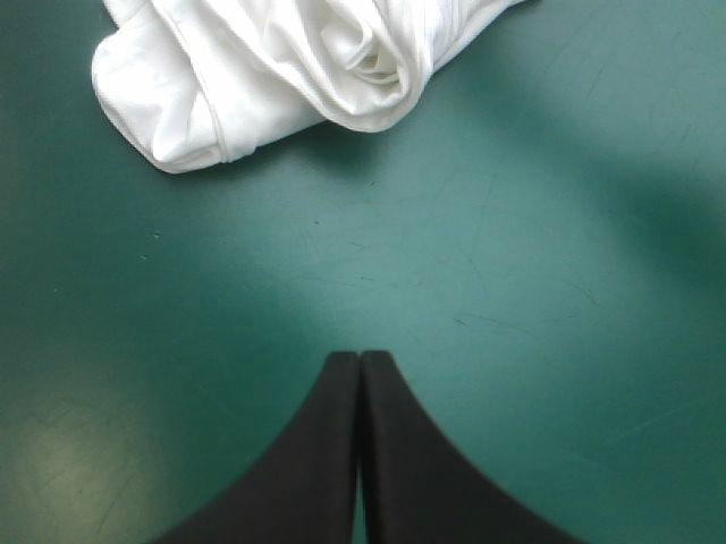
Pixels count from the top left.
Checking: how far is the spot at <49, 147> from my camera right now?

~30.6 cm

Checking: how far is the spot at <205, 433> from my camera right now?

~30.0 cm

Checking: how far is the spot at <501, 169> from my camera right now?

~33.4 cm

